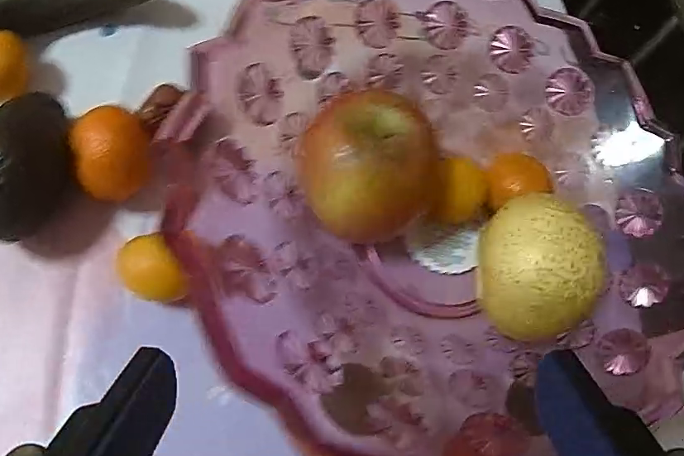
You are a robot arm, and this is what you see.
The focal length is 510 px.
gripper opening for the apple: 2.5 in
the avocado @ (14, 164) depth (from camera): 7.3 in
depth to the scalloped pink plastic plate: 8.5 in
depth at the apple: 8.2 in
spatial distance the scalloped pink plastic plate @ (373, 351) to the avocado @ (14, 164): 7.0 in
